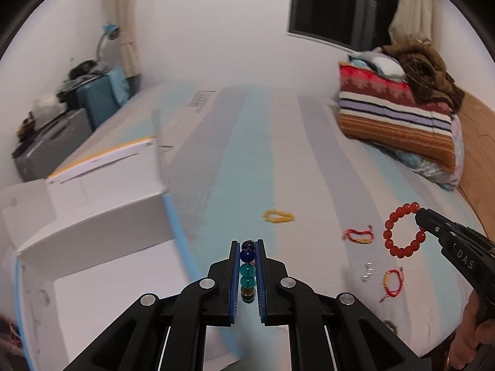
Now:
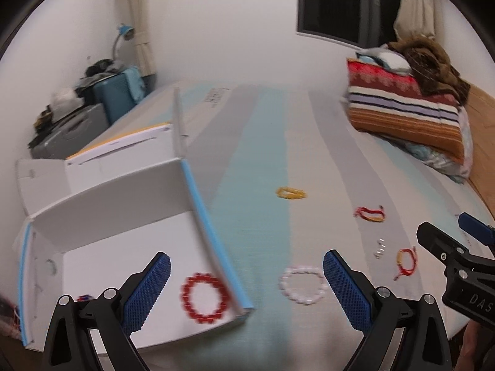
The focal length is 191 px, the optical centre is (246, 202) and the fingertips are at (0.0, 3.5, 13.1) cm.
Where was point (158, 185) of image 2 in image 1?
[143, 217]
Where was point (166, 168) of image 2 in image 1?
[148, 202]
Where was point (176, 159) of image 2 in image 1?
[158, 193]
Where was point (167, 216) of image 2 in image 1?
[153, 244]
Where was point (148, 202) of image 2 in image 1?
[132, 234]
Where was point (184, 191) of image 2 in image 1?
[167, 226]
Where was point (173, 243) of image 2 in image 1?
[160, 276]
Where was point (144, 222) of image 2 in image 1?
[131, 250]
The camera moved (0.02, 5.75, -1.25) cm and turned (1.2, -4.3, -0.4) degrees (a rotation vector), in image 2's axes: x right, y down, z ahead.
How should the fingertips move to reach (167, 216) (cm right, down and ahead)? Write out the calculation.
Same point in image 1: (153, 244)
Lens distortion: too large to triangulate
Depth by eye ≈ 33.6 cm
Right of the camera ≈ -14.9 cm
Down from the camera ≈ 2.5 cm
Offset = (right, down, depth) - fingertips = (-14.9, 2.5, 33.6) - (0.0, 3.5, 13.1) = (-14.9, -1.0, 20.5) cm
Between the fingers? no
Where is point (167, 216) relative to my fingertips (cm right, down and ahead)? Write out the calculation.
Same point in image 1: (153, 244)
Lens distortion: too large to triangulate
Depth by eye ≈ 33.8 cm
Right of the camera ≈ -14.9 cm
Down from the camera ≈ 2.7 cm
Offset = (right, down, depth) - fingertips = (-14.9, 2.7, 33.8) - (0.0, 3.5, 13.1) = (-14.9, -0.8, 20.7) cm
Between the fingers? no
